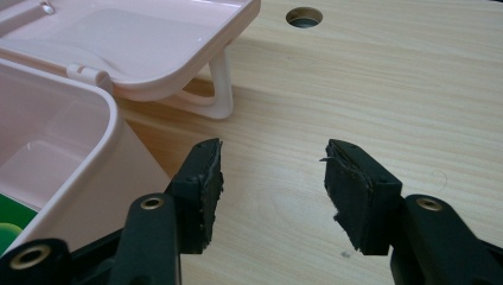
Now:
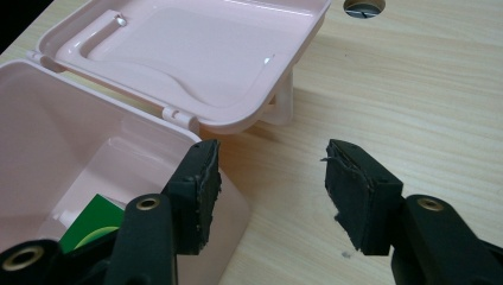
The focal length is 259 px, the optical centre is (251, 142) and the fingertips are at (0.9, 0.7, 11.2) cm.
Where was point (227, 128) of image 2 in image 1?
[145, 90]
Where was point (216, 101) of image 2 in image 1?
[139, 73]
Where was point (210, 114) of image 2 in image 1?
[129, 79]
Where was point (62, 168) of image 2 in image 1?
out of view
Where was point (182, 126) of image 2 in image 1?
[89, 82]
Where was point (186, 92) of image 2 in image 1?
[110, 66]
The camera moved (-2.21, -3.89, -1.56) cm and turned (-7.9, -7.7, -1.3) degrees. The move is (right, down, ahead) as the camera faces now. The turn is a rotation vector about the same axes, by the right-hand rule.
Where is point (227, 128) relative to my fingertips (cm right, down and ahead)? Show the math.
Match in image 1: (145, 90)
Lens distortion: small
With the camera's turn undone = (145, 90) rotated by (7.9, 7.7, 1.3) degrees = (182, 53)
Disparity in y = 53 - 128 = -75 px
Pixels from centre = 53 - 142 = -89 px
Depth = (focal length * move down - pixels from centre * move ahead) / disparity = (259 * (-3.89) - (-89) * (-1.56)) / (-75) = (-1007.51 - 138.84) / (-75) = -1146.35 / (-75) = 15.3 cm
Right of the camera = (x - centre x) * depth / focal length = (227 - 251) * 15.3 / 259 = -1.4 cm
Down from the camera = (y - centre y) * depth / focal length = (128 - 142) * 15.3 / 259 = -0.8 cm
From the fingertips = (right, down, depth) - fingertips = (-1.4, -0.8, 15.3) - (0.9, 0.7, 11.2) = (-2.3, -1.5, 4.1) cm
Between the fingers? no
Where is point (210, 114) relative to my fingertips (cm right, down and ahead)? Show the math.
Match in image 1: (129, 79)
Lens distortion: small
With the camera's turn undone = (129, 79) rotated by (7.9, 7.7, 1.3) degrees = (167, 42)
Disparity in y = 42 - 114 = -72 px
Pixels from centre = 42 - 142 = -100 px
Depth = (focal length * move down - pixels from centre * move ahead) / disparity = (259 * (-3.89) - (-100) * (-1.56)) / (-72) = (-1007.51 - 156) / (-72) = -1163.51 / (-72) = 16.2 cm
Right of the camera = (x - centre x) * depth / focal length = (210 - 251) * 16.2 / 259 = -2.6 cm
Down from the camera = (y - centre y) * depth / focal length = (114 - 142) * 16.2 / 259 = -1.8 cm
From the fingertips = (right, down, depth) - fingertips = (-2.6, -1.8, 16.2) - (0.9, 0.7, 11.2) = (-3.5, -2.5, 5.0) cm
Between the fingers? no
